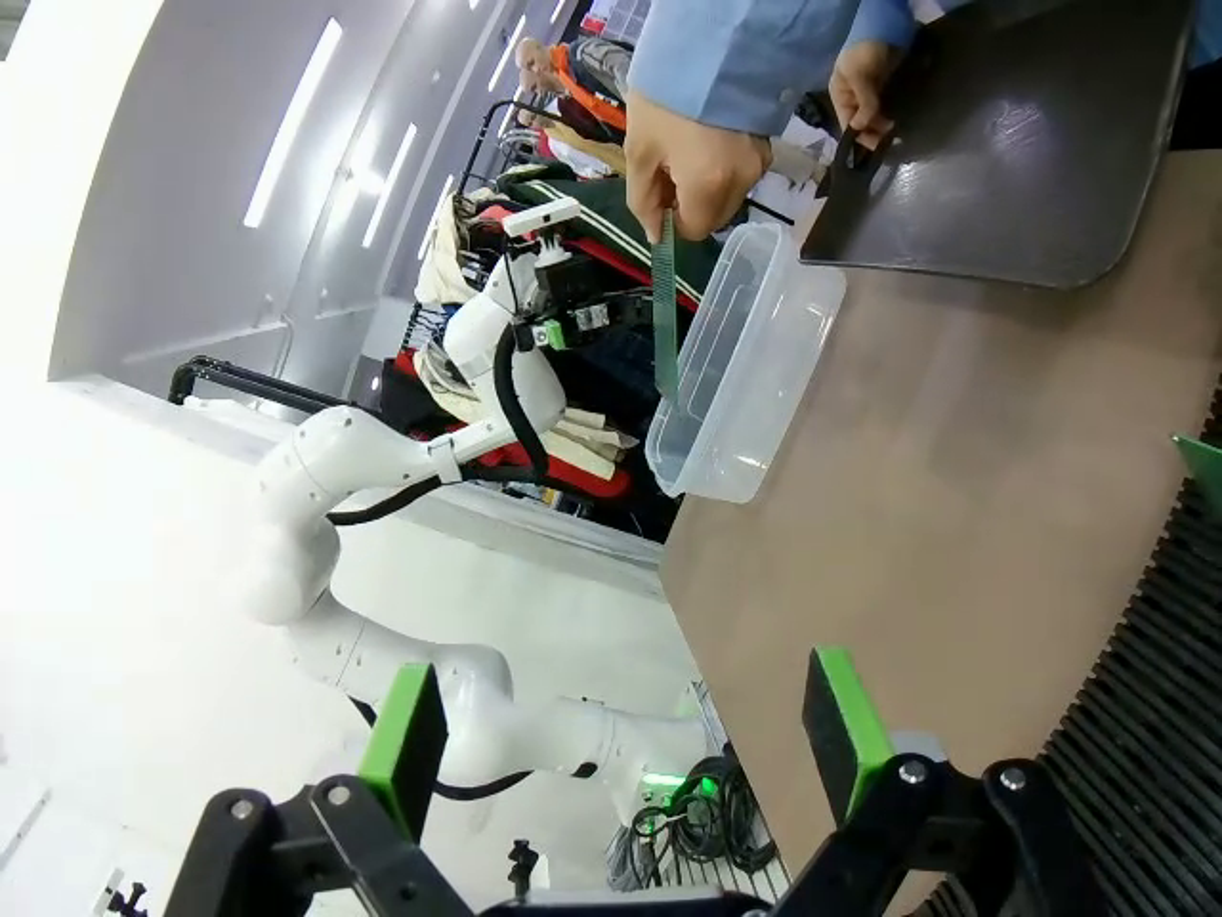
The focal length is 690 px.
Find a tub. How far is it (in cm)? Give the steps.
Position in the image: (745, 365)
Edge pixels: (691, 494), (797, 240)
Apparent span = sqrt((797 - 691)**2 + (494 - 240)**2) = 275 px
Actual span ~ 29.6 cm
Depth = focal length * actual span / apparent span = 690 * 29.6 / 275 = 74.3 cm
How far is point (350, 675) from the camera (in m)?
0.819
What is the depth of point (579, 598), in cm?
205.8
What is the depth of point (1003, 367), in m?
0.444
